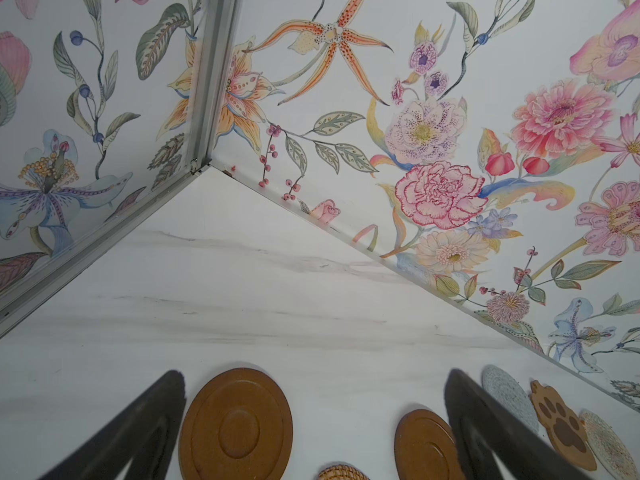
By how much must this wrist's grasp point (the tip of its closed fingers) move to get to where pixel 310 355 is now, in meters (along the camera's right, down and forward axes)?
(-0.010, 0.093, 0.265)

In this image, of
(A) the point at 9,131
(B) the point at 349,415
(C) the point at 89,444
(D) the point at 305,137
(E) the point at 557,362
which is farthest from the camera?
(E) the point at 557,362

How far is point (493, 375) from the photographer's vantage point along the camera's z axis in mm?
492

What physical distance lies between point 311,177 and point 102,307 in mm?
379

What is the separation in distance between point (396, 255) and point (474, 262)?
0.514 feet

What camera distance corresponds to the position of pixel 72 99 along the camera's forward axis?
0.865 ft

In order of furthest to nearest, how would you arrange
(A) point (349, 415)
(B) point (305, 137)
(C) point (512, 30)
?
(B) point (305, 137), (C) point (512, 30), (A) point (349, 415)

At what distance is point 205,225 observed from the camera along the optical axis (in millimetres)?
415

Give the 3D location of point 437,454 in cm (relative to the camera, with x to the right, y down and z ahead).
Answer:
(14.8, 25.2, 34.8)

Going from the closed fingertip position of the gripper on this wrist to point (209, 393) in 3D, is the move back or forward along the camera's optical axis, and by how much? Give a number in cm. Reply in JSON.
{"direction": "forward", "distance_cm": 17.9}

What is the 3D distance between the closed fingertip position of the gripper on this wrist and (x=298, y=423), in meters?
0.253

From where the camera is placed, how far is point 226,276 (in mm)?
375

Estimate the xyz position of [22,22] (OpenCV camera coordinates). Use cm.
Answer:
(-23.0, -15.7, 19.9)

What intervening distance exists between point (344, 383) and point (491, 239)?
393 mm

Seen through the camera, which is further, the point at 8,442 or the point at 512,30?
the point at 512,30

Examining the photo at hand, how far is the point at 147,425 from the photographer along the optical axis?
7.6 centimetres

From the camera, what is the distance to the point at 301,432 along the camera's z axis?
29.9 cm

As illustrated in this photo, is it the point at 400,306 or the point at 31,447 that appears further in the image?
the point at 400,306

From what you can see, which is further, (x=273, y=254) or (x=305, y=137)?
(x=305, y=137)

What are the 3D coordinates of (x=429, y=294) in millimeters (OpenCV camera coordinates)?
(226, 104, 564)

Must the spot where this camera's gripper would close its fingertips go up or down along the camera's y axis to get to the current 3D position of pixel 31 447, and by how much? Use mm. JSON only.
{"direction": "down", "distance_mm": 102}

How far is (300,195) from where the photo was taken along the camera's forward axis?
0.563 metres

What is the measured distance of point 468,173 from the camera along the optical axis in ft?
1.554

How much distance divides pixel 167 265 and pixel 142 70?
23.1 cm

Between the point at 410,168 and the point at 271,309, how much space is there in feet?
1.092

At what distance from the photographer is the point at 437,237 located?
1.817 ft

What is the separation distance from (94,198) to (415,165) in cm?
49.7
